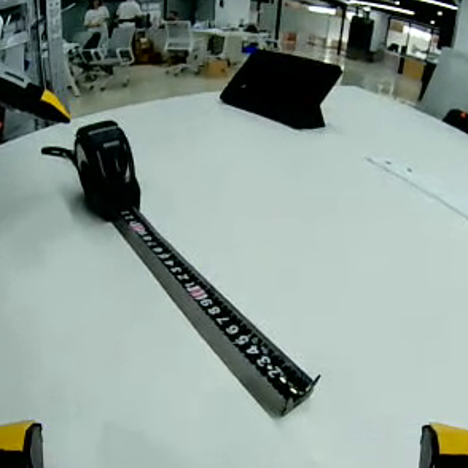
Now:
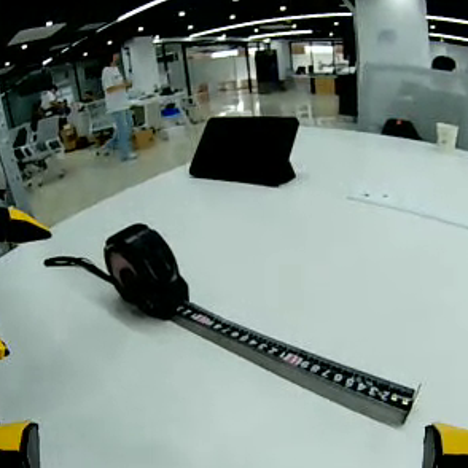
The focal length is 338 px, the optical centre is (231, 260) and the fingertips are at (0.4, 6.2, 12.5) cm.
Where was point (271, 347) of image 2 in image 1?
[184, 273]
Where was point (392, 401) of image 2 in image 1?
[279, 383]
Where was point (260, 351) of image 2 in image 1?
[172, 273]
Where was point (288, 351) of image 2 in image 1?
[198, 282]
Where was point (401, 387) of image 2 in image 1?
[298, 370]
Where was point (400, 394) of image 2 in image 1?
[293, 378]
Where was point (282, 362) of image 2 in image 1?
[186, 292]
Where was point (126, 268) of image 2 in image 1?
[83, 159]
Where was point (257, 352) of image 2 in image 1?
[169, 274]
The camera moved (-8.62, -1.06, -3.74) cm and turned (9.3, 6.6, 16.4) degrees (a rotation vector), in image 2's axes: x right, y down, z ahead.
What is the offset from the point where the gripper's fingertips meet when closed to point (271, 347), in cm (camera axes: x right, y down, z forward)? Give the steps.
Match in image 1: (184, 273)
Lens distortion: small
Corrected for the turn = (184, 273) rotated by (-9.3, -6.6, -16.4) degrees = (156, 348)
Parallax in x = 156 − 271 = -115 px
Pixels from centre = 156 − 231 = -75 px
Depth = (focal length × move right − pixels from centre × move ahead) ÷ parallax = (338 × (-8.62) − (-75) × (-3.74)) ÷ (-115) = (-2913.56 − 280.5) ÷ (-115) = -3194.06 ÷ (-115) = 27.8 cm
Right of the camera ≈ 3.3 cm
Down from the camera ≈ 7.3 cm
From the fingertips = (right, down, depth) − fingertips = (3.3, 7.3, 27.8) − (0.4, 6.2, 12.5) = (2.9, 1.1, 15.3) cm
Is that point where the fingertips would close? no
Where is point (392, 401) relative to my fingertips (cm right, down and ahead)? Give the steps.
Match in image 1: (279, 383)
Lens distortion: too large to triangulate
Estimated depth ≈ 20.8 cm
Right of the camera ≈ 11.5 cm
Down from the camera ≈ 10.2 cm
From the fingertips = (right, down, depth) − fingertips = (11.5, 10.2, 20.8) − (0.4, 6.2, 12.5) = (11.1, 4.0, 8.3) cm
Is that point where the fingertips would close? no
